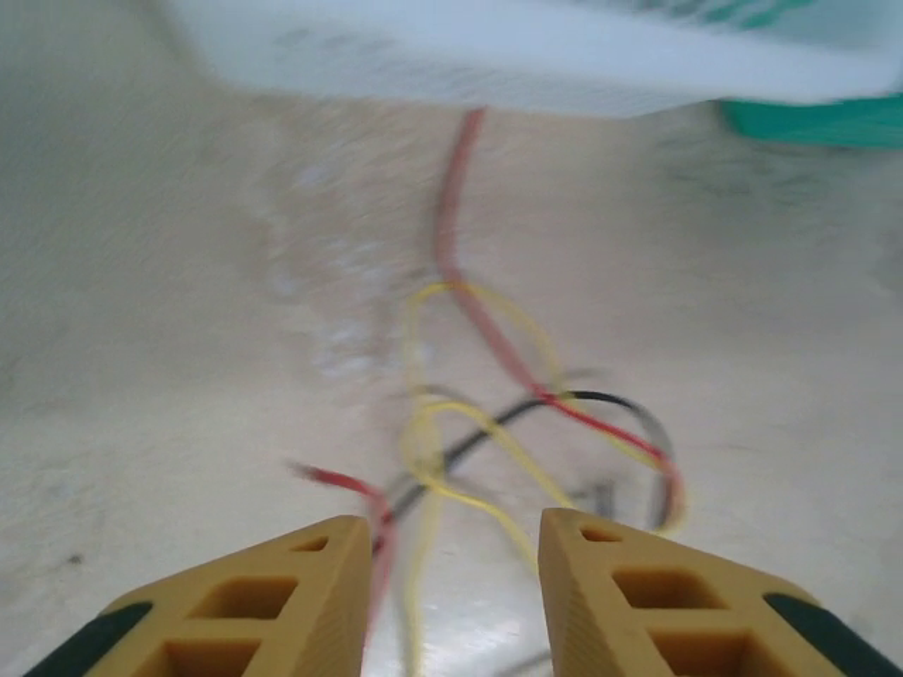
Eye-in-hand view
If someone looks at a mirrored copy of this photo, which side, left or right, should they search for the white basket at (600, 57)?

left

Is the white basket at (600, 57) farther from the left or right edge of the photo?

left

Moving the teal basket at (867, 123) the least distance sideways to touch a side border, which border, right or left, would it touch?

right

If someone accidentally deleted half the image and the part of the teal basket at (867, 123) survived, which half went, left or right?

left

